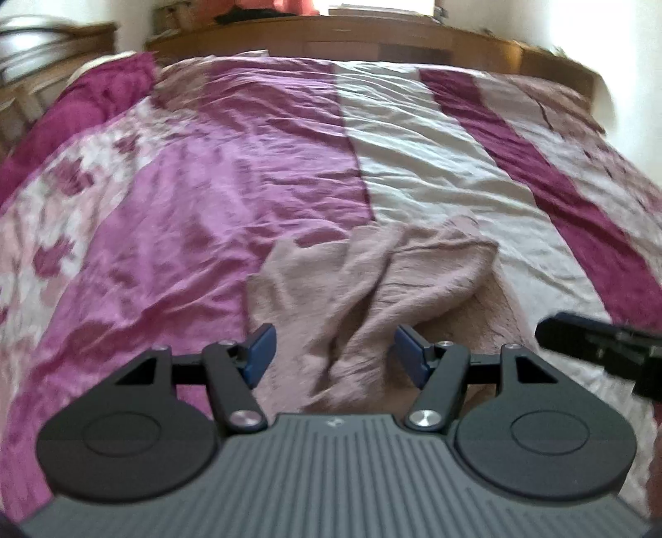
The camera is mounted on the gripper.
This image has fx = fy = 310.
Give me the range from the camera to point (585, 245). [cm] 36.2 cm
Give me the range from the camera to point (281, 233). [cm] 37.7 cm
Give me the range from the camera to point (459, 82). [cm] 82.6 cm
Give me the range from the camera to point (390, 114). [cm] 66.1 cm
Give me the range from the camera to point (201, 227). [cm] 36.5 cm
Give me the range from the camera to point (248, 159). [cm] 52.1 cm
